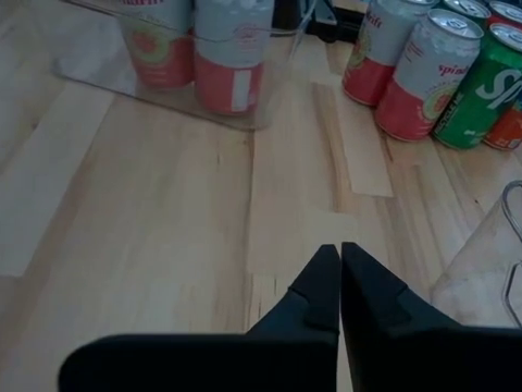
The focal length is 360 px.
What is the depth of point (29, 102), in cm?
31.3
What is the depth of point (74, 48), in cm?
32.4
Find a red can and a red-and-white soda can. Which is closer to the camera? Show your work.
Red can: at (233, 22), depth: about 27.6 cm
Red-and-white soda can: at (440, 52), depth: about 31.6 cm
Comparison: 27.6 < 31.6
Answer: red can
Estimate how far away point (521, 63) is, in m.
0.327
